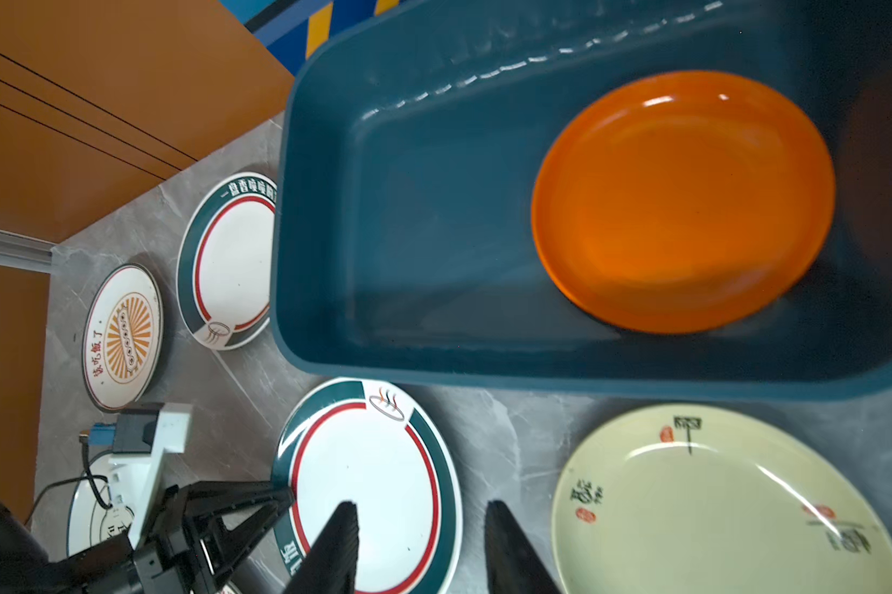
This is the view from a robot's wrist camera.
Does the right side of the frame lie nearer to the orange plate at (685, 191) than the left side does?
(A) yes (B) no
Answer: A
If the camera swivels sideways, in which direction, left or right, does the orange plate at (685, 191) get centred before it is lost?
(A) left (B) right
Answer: B
